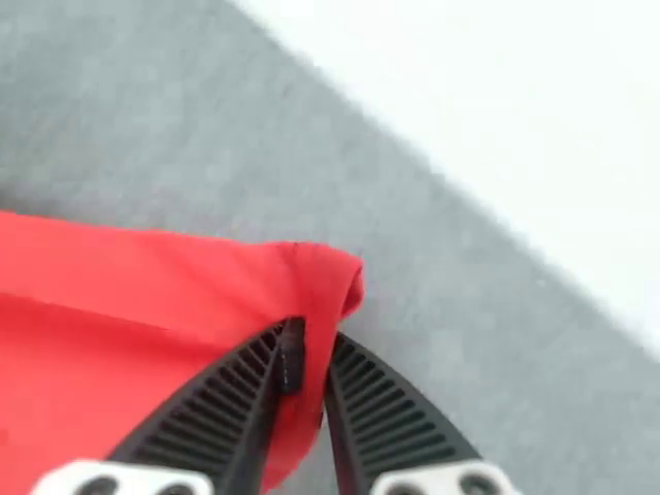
which is nearer, the point at [533, 315] or the point at [39, 119] The point at [39, 119].
which is nearer, the point at [291, 149] or the point at [203, 401] The point at [203, 401].
which is nearer, the point at [70, 130] or the point at [615, 22] The point at [70, 130].
What depth would a depth sensor at the camera report for the point at [484, 325]? Around 0.330 m.
How far is the point at [615, 22] away from the point at [70, 130]? Around 0.340 m.
Please compute the straight-line distance between the point at [291, 149] and the point at [484, 325]. Around 0.181 m.
